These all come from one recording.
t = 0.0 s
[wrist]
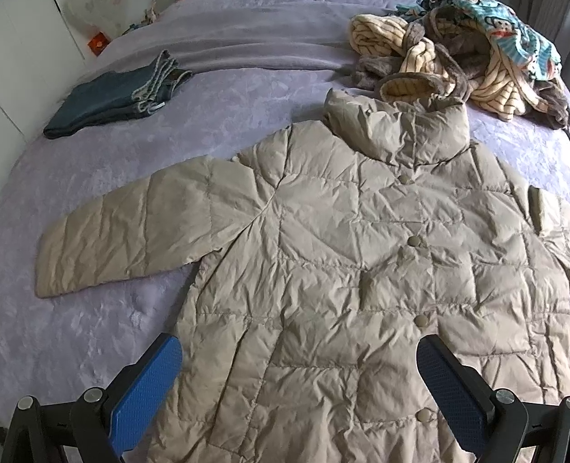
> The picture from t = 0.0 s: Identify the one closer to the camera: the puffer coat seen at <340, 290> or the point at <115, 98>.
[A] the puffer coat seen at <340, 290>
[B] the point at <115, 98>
A
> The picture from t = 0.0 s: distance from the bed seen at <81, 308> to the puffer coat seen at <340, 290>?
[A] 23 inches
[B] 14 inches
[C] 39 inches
B
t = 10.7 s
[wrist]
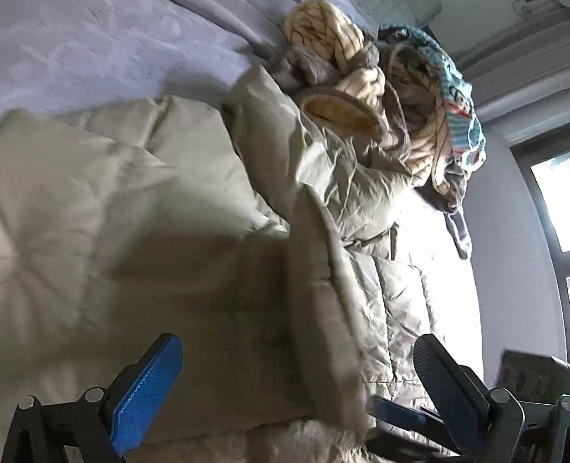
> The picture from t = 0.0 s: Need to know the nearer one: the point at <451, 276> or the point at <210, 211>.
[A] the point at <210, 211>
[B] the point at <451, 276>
B
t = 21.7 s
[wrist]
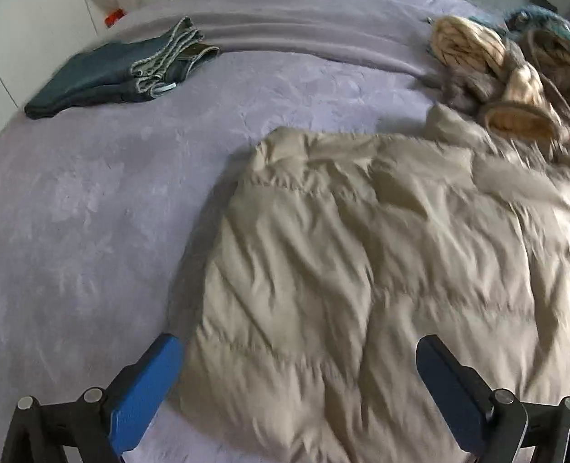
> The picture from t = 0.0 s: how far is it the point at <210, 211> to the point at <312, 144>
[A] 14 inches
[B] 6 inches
B
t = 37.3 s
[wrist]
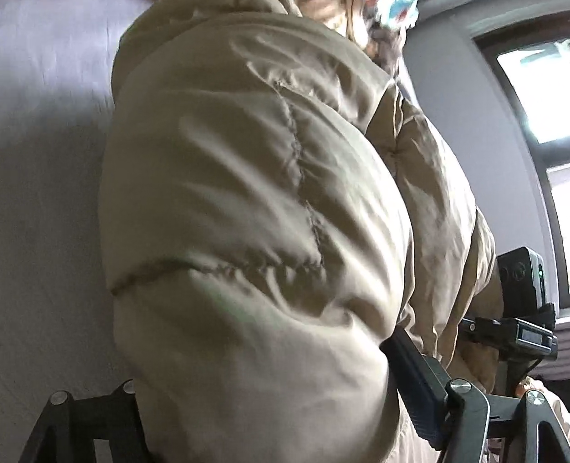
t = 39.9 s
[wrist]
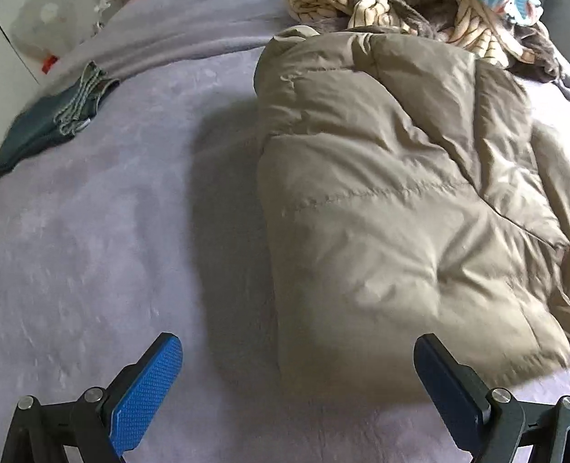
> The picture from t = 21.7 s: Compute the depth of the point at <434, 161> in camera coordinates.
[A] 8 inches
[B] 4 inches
A
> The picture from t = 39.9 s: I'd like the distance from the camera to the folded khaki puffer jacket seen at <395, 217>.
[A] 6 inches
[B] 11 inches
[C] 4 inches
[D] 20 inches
A
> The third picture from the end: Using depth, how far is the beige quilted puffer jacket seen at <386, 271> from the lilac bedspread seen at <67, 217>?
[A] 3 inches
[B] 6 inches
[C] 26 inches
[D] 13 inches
D
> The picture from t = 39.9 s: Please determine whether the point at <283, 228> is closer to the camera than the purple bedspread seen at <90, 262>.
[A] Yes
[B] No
A
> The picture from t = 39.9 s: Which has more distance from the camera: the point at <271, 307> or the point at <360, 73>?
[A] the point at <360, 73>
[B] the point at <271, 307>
B
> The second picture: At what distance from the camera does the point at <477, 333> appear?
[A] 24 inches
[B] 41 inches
A
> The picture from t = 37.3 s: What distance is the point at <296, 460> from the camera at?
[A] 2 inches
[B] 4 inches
A
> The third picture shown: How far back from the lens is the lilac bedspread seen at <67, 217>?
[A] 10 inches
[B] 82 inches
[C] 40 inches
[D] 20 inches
A
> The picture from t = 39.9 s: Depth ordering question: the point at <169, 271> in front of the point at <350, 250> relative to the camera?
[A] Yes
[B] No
B
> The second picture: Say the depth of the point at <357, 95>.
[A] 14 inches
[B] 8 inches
A
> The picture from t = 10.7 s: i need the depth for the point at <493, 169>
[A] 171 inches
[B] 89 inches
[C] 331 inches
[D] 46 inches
D
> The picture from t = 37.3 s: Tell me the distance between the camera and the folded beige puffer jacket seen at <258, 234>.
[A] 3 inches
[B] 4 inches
A
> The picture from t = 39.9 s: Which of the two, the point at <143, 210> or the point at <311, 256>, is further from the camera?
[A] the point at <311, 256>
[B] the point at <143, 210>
B
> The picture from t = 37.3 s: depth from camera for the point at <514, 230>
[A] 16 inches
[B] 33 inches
B
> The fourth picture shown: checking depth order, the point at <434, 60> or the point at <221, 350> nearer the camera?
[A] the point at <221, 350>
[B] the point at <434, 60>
A
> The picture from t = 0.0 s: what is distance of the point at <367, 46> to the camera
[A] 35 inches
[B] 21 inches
B
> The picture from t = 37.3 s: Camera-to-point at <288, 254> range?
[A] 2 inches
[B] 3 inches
B
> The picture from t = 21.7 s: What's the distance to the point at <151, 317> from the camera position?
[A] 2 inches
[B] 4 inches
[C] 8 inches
C
